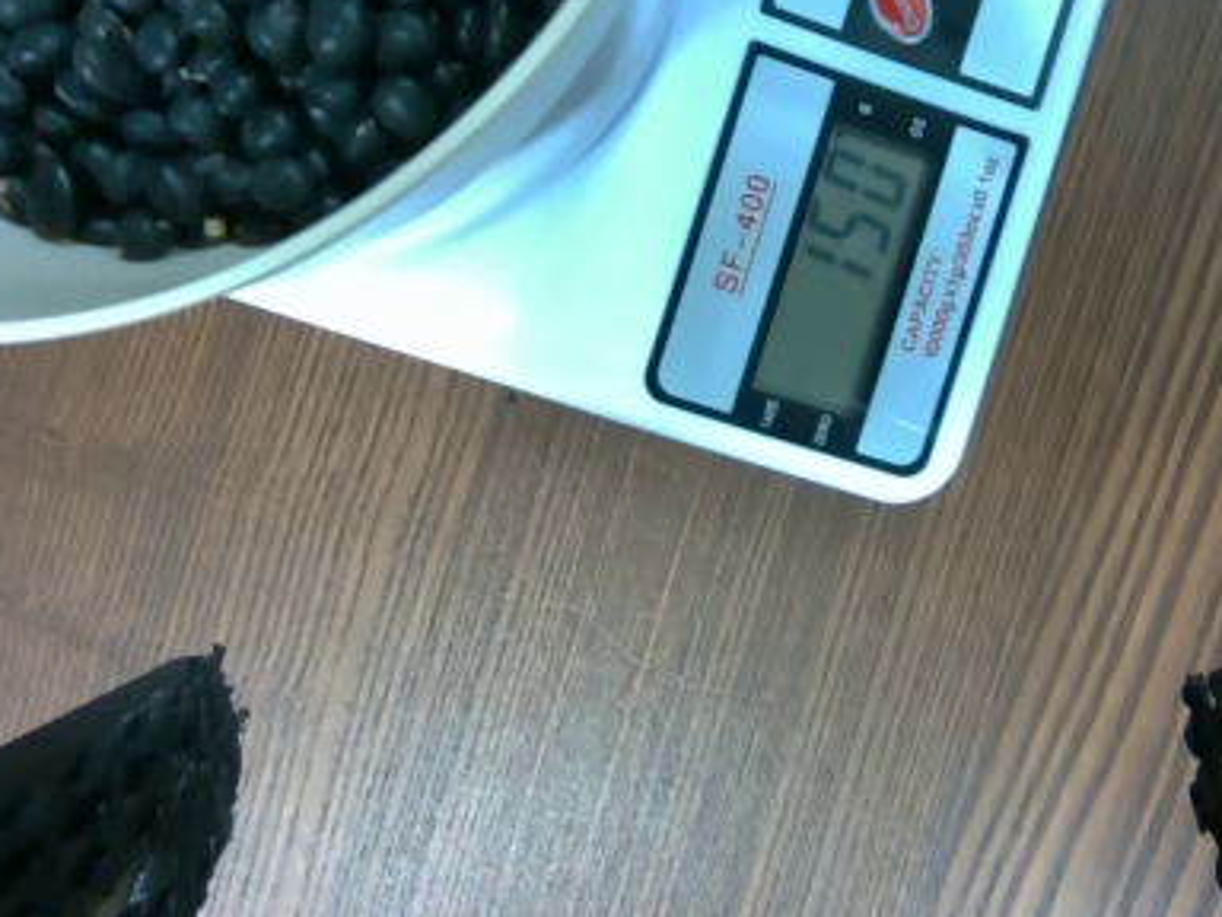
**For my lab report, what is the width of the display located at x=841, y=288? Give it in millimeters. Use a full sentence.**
The width across the display located at x=841, y=288 works out to 21mm.

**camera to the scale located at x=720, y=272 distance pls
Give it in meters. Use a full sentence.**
The distance from the camera to the scale located at x=720, y=272 is 0.188m.

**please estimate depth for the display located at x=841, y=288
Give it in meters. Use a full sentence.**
The z-distance from the camera to the display located at x=841, y=288 is 0.191m.

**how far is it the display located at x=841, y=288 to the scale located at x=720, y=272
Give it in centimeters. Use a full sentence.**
The distance from the display located at x=841, y=288 to the scale located at x=720, y=272 is 2.3cm.

